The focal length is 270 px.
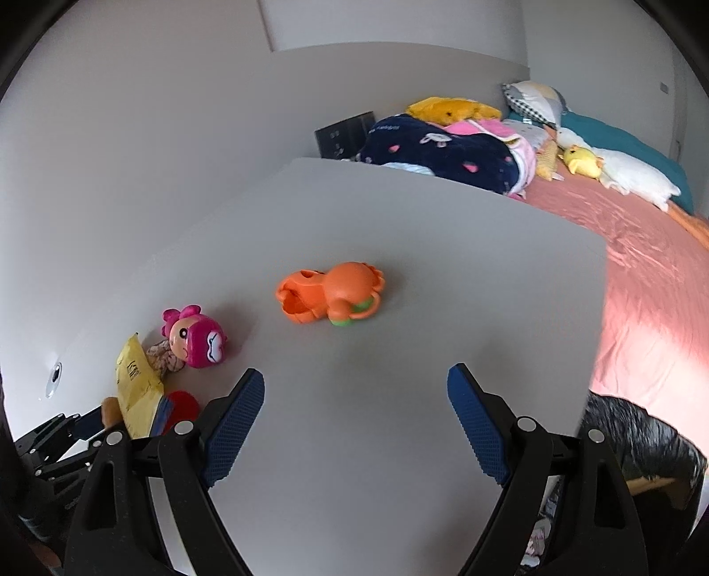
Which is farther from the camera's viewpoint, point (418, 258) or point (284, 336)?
point (418, 258)

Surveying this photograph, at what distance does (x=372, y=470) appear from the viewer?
0.119 metres

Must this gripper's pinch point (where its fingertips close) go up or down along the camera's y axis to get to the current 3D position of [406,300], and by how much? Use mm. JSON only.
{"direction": "up", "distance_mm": 36}

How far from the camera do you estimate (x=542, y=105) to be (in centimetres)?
96.7

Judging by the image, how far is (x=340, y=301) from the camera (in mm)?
163

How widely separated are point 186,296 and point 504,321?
0.928ft

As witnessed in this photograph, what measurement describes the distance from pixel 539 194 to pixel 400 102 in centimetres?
55.5

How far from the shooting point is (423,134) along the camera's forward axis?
0.407 metres

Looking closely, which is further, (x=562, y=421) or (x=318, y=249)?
(x=318, y=249)

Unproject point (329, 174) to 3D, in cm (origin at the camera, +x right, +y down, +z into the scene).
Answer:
(-4.0, -17.8, 35.9)

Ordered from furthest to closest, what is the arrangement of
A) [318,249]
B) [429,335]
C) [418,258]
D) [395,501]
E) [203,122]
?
1. [203,122]
2. [318,249]
3. [418,258]
4. [429,335]
5. [395,501]

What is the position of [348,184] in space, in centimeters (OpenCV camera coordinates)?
(-1.1, -14.6, 32.4)

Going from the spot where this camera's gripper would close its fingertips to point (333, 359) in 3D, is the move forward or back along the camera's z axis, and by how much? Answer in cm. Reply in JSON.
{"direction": "forward", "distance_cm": 3.8}

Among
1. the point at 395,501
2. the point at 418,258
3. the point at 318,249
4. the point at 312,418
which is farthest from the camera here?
the point at 318,249

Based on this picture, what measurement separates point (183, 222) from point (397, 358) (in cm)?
37.6

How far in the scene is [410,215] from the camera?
0.832 feet

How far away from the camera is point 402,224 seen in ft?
0.806

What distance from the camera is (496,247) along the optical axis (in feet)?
0.677

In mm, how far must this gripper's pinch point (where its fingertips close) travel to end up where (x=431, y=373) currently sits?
47

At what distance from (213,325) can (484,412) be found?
167 millimetres

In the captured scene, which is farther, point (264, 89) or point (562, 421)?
point (264, 89)

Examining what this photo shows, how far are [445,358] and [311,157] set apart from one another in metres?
0.462

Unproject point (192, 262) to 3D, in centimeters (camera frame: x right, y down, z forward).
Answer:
(-19.7, -4.4, 28.0)

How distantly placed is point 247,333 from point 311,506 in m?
0.130

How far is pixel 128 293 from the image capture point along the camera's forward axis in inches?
10.74

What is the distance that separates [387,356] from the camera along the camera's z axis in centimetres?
16.2

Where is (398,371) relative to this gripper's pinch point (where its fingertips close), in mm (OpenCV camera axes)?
(23, 6, 25)
